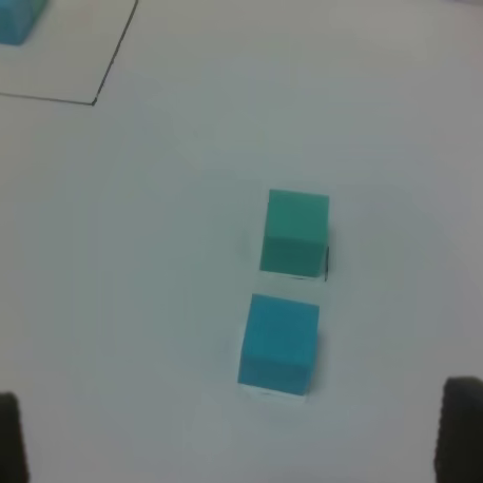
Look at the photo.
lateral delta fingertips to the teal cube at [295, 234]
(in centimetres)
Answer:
Right: 6.5 cm
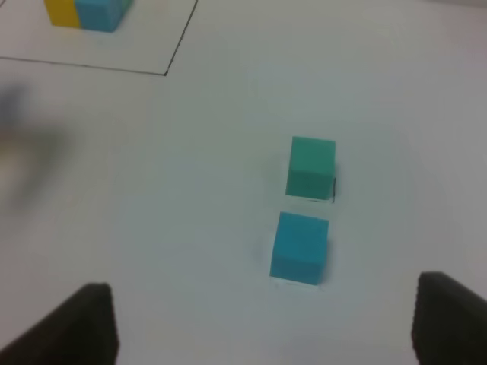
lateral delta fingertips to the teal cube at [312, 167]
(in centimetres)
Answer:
Right: 6.5 cm
